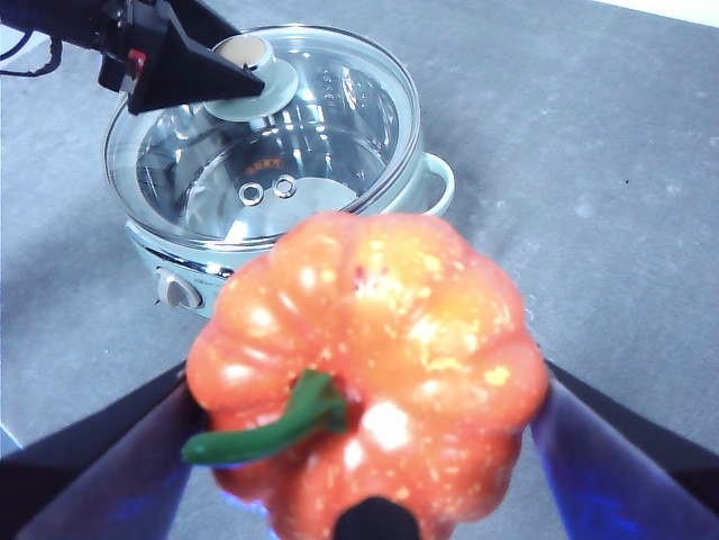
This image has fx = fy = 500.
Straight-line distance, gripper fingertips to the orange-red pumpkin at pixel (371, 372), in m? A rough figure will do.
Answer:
0.04
